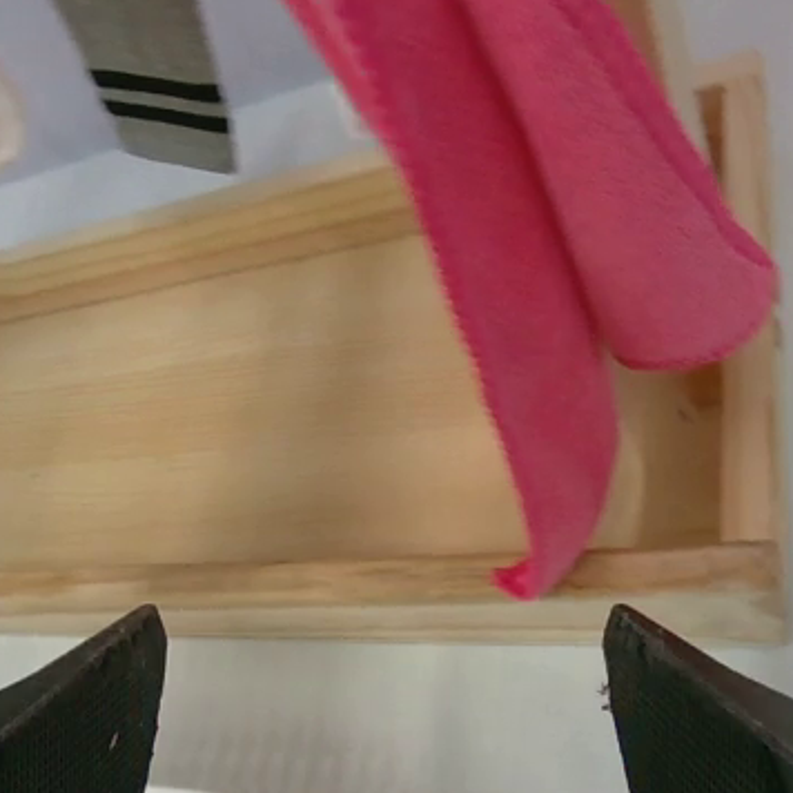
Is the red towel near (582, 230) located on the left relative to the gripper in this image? no
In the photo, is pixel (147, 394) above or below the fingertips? above
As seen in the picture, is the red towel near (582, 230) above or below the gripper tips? above
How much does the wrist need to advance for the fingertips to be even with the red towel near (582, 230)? around 8 cm
